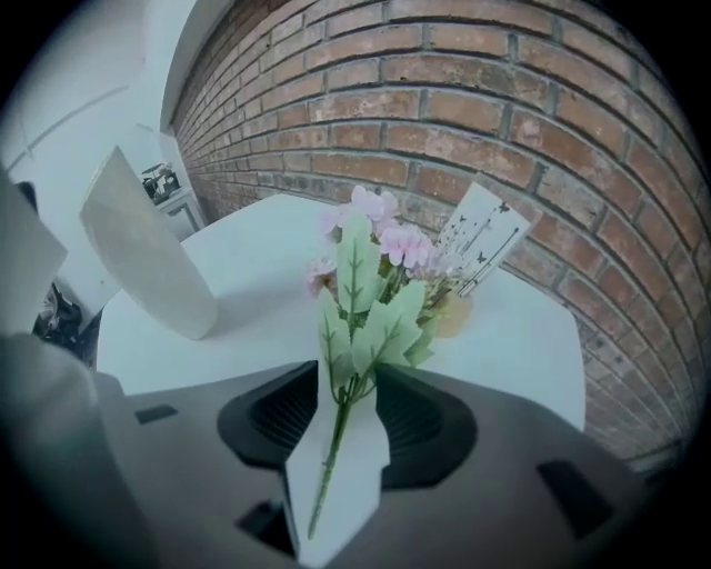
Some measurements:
Now determine: the printed card seen at (x=482, y=239) or the surface at (x=296, y=169), which is farther from the camera? Reply in plain English.
Between the surface at (x=296, y=169) and the printed card seen at (x=482, y=239), the one that lies farther from the camera is the surface at (x=296, y=169).

distance from camera to the surface at (x=314, y=309)? (in cm) Reply in plain English.
Seen from the camera, the surface at (x=314, y=309) lies at a depth of 18.7 centimeters.

how far the surface at (x=314, y=309) from the printed card seen at (x=482, y=239)
(in cm) Reply in plain English.
Between the surface at (x=314, y=309) and the printed card seen at (x=482, y=239), the distance is 17.4 centimeters.

Need the closer of the surface at (x=440, y=333) and the surface at (x=290, y=303) to the camera. Reply in plain English.
Between the surface at (x=290, y=303) and the surface at (x=440, y=333), the nearer to the camera turns out to be the surface at (x=440, y=333).

Say the depth of the surface at (x=259, y=183). (in cm) Reply in plain English.
The z-distance from the camera to the surface at (x=259, y=183) is 52.8 centimeters.

